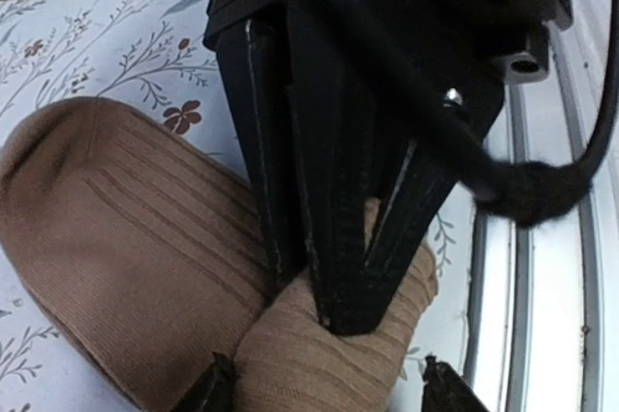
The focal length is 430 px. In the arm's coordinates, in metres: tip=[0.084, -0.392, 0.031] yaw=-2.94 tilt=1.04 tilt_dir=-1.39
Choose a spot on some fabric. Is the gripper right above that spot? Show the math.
Fabric: at (127, 232)
Spot straight below the gripper: (331, 381)
Gap right in the image ≈ -0.067 m
Gap up in the image ≈ 0.044 m
Image right, in the arm's axes = (cos(yaw), sin(yaw)) = (cos(-2.94), sin(-2.94)) = (-0.980, -0.200)
Image up, in the arm's axes = (-sin(yaw), cos(yaw)) = (0.200, -0.980)
Move = gap right × image right + gap up × image up = -0.067 × (-0.980, -0.200) + 0.044 × (0.200, -0.980) = (0.074, -0.030) m
Target = tip + move = (0.084, -0.392) + (0.074, -0.030) = (0.158, -0.422) m
Distance to move = √(0.074² + (-0.030)²) = 0.080 m
Lined up (within 0.02 m)? 0.080 ≥ 0.02, so no
